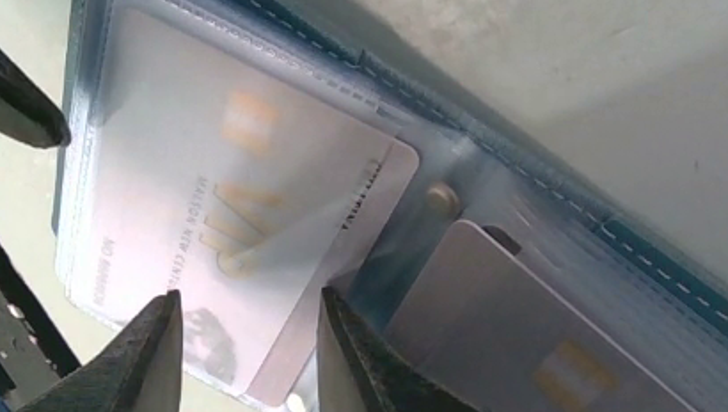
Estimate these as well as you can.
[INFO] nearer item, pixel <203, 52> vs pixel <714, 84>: Pixel <714, 84>.
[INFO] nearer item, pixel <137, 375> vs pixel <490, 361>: Pixel <137, 375>.
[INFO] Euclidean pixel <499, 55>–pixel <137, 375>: 0.066 m.
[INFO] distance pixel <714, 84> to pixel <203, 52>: 0.072 m.
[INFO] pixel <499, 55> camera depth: 0.112 m.
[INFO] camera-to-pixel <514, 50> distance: 0.110 m.
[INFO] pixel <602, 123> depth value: 0.109 m.
